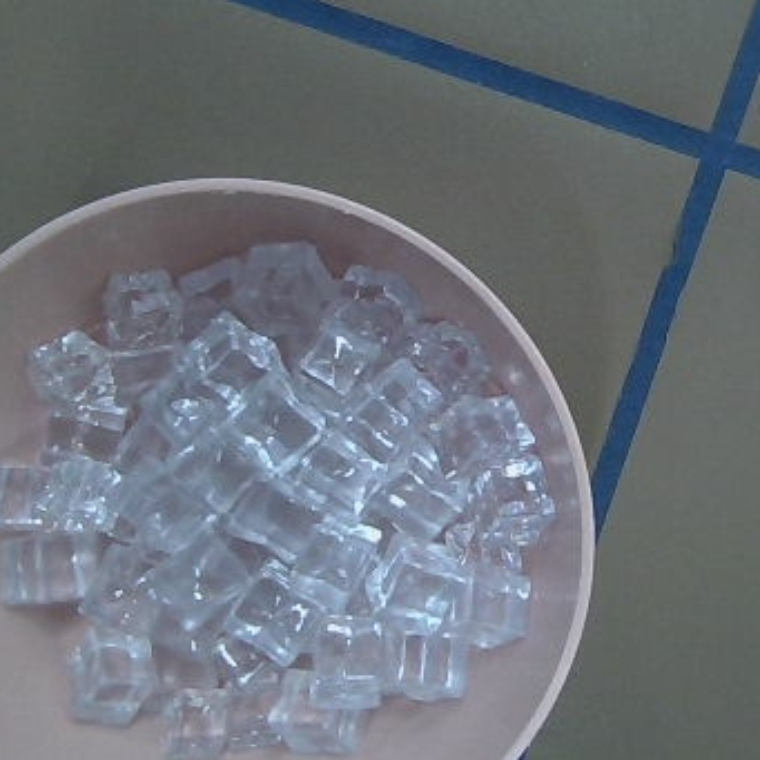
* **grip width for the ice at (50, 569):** 1.1 inches
